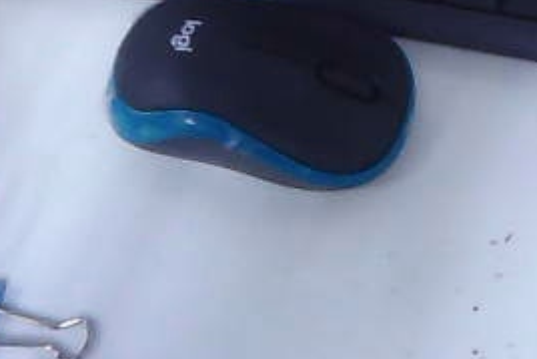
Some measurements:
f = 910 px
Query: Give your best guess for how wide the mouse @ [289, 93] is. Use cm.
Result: 5.3 centimetres
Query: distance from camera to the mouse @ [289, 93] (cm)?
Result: 26.6 centimetres
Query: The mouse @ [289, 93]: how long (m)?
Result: 0.092 metres
